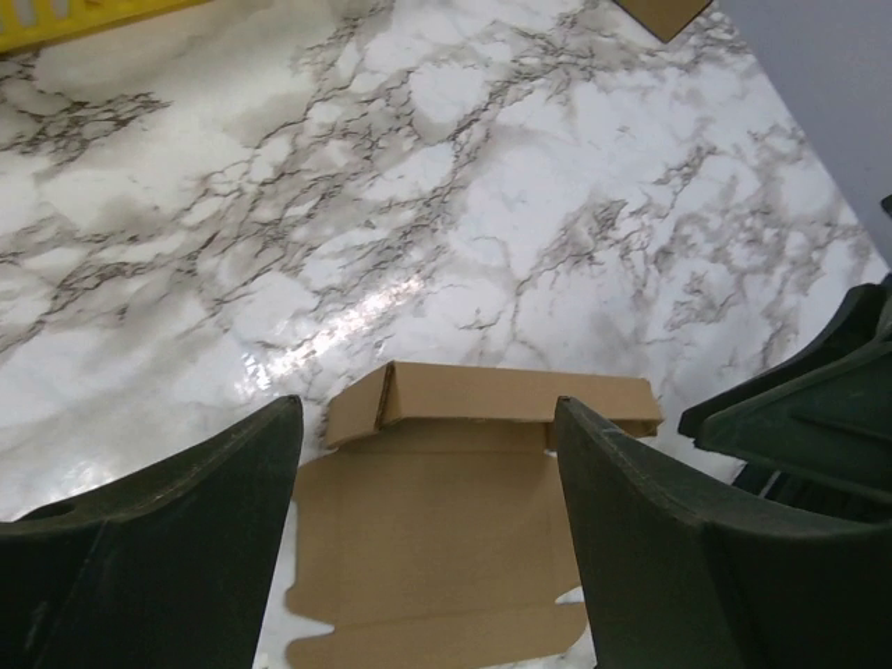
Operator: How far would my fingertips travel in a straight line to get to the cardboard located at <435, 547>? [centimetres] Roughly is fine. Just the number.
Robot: 15
